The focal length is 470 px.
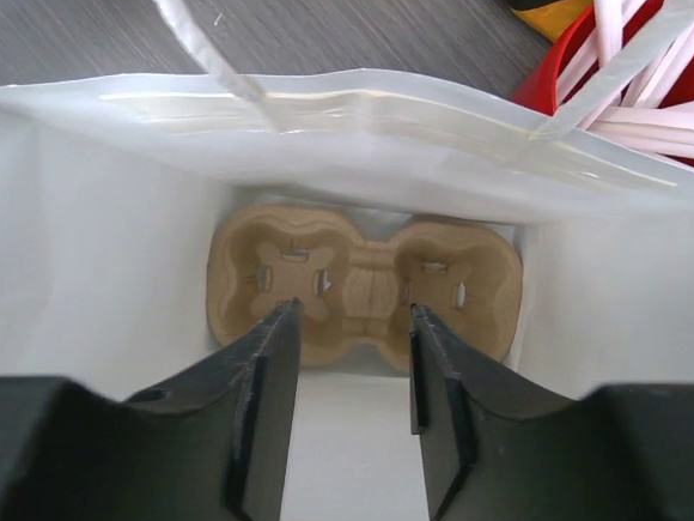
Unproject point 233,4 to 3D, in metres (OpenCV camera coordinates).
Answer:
(-0.091, -0.206, 0.377)

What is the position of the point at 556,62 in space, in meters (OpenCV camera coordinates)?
(0.097, -0.091, 0.211)

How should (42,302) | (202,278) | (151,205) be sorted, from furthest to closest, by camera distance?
1. (202,278)
2. (151,205)
3. (42,302)

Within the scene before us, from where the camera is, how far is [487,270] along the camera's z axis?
34.3 centimetres

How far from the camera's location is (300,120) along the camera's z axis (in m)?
0.14

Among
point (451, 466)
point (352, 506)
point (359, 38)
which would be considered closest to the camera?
point (451, 466)

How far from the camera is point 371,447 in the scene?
0.734ft

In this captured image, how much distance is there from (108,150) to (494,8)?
31.6 centimetres

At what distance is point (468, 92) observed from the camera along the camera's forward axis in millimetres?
110

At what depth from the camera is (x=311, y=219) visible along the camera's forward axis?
0.31 m

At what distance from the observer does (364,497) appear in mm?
187

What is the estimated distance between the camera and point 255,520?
80mm

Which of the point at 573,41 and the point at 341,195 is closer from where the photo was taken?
the point at 573,41

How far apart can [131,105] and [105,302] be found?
0.09 meters

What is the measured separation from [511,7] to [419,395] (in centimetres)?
35.2

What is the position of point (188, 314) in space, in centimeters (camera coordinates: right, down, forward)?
(-9.4, 3.2, 28.3)

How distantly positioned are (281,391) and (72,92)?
0.300 feet

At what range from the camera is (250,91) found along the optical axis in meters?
0.11

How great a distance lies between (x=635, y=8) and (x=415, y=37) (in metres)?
0.18

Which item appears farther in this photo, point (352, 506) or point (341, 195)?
point (341, 195)

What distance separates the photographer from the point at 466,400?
0.239ft

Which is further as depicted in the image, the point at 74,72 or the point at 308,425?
the point at 74,72

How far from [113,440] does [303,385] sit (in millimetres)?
278
